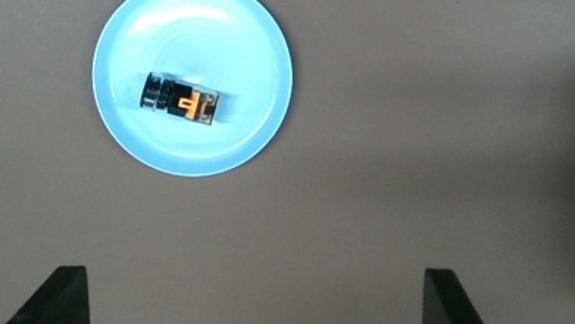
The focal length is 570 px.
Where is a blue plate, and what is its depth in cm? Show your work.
Location: (196, 30)
Edges: (93, 76), (291, 76)
Size in the image = 291 − 93 = 198 px
True size ≈ 18.6 cm
Distance = focal length × true size / size in the image = 570 × 18.6 / 198 = 53.5 cm
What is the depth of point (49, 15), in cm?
54.3
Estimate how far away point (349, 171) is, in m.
0.554
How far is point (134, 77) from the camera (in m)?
0.544
